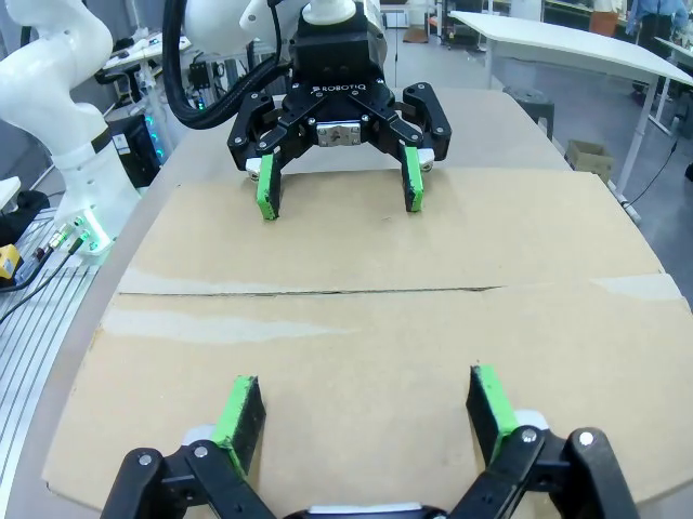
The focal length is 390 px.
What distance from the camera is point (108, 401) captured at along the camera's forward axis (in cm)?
15.2

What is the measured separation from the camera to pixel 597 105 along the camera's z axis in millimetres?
2733

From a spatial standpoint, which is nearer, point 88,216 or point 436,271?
point 436,271

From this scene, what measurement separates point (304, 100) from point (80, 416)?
0.791 ft

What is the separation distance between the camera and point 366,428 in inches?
5.42

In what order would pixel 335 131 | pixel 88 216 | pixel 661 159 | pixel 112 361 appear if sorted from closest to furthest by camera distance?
pixel 112 361 < pixel 335 131 < pixel 88 216 < pixel 661 159

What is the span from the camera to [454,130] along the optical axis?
0.546 metres

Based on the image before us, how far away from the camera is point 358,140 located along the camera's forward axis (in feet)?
0.899

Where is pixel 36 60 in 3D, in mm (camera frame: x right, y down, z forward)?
(-433, -289, 364)

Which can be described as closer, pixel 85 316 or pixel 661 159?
pixel 85 316

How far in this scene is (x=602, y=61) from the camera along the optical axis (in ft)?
3.461

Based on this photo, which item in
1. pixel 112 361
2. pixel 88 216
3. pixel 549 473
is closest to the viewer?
pixel 549 473

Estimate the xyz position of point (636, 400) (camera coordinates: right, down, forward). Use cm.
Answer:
(12.4, 5.7, 12.9)

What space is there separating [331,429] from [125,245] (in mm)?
373

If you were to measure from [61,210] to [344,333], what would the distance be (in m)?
0.652

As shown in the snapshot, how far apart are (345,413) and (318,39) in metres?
0.234

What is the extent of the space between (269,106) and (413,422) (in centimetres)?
23.3

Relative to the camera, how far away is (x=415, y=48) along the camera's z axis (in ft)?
12.782

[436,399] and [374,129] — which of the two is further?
[374,129]

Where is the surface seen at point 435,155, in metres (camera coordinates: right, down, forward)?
(0.060, -0.076, 0.253)

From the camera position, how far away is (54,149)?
0.472 metres

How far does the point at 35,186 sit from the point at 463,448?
140.51 inches

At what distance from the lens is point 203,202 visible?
0.876 ft
